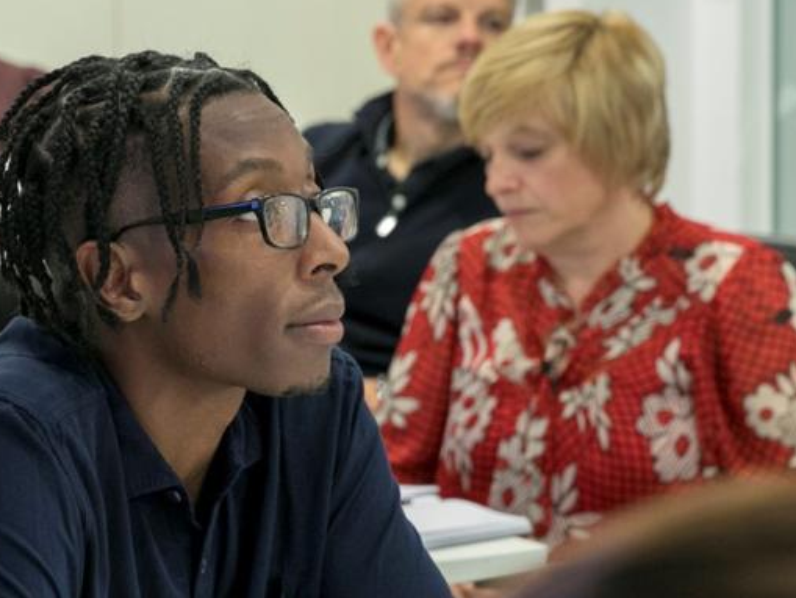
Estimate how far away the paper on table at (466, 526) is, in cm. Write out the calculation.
Opposite edges: (420, 540), (529, 523)
True span ≈ 12.9 cm
Span in the image = √((529 − 420)² + (540 − 523)²) = 110 px
Focal length ≈ 2290 px
Depth = focal length × true span / span in the image = 2290 × 12.9 / 110 = 268.6 cm
